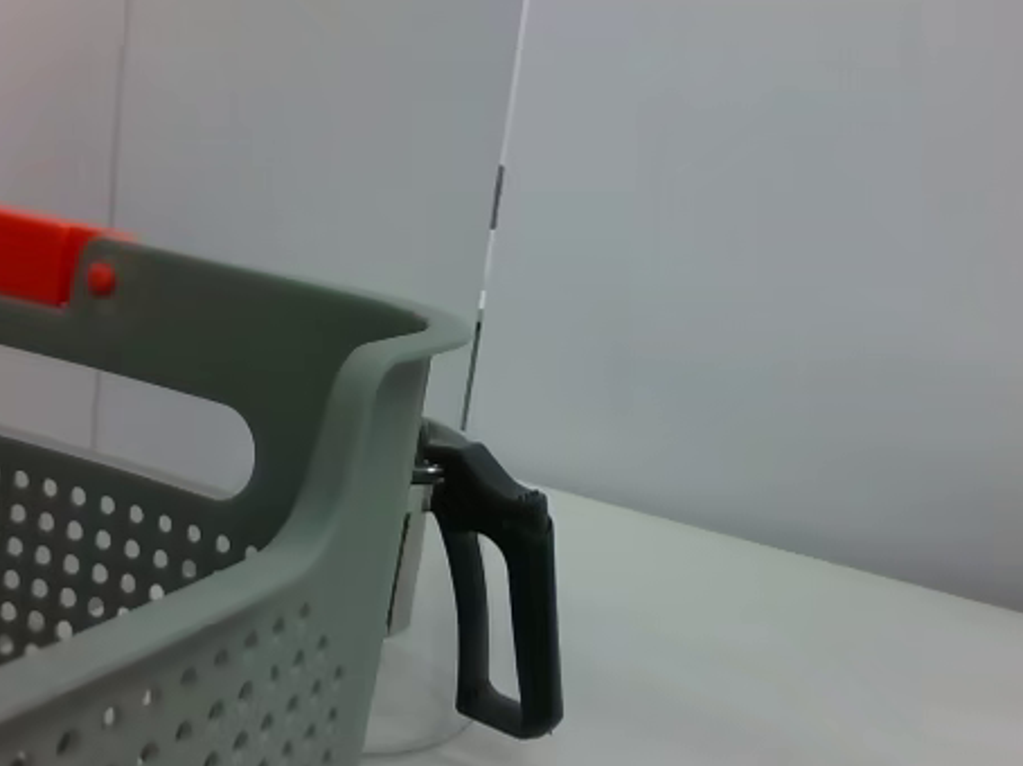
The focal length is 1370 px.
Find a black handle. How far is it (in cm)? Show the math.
Location: (476, 499)
Opposite edges: (481, 444), (522, 738)
Size in pixels = √((522 - 481)² + (738 - 444)²) = 297 px
Actual size ≈ 11.0 cm
Depth = focal length × actual size / size in pixels = 1370 × 11.0 / 297 = 50.7 cm
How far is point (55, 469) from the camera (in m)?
0.392
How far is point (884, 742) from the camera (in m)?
0.613
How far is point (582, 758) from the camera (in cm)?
55.1
